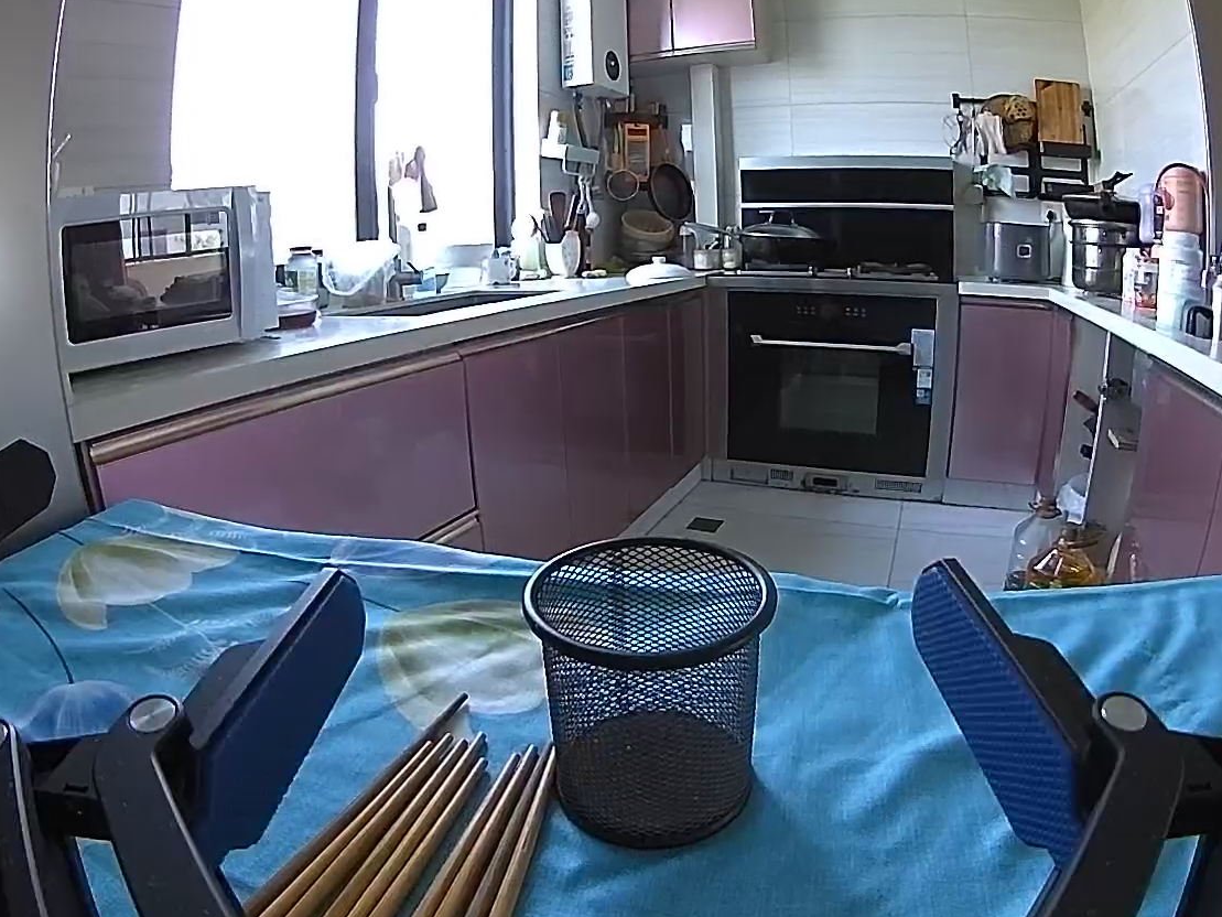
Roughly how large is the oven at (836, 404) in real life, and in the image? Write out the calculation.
True size ~ 78.8 cm
Edges: (832, 491), (843, 278)
Size in pixels = sqrt((843 - 832)**2 + (491 - 278)**2) = 213 px
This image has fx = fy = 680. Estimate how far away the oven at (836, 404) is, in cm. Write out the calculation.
Distance = focal length * true size / size in pixels = 680 * 78.8 / 213 = 251.6 cm
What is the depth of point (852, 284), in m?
2.273
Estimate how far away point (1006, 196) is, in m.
2.396
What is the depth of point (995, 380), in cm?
210.0
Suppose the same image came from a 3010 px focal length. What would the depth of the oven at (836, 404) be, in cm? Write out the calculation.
Distance = focal length * true size / size in pixels = 3010 * 78.8 / 213 = 1113.6 cm
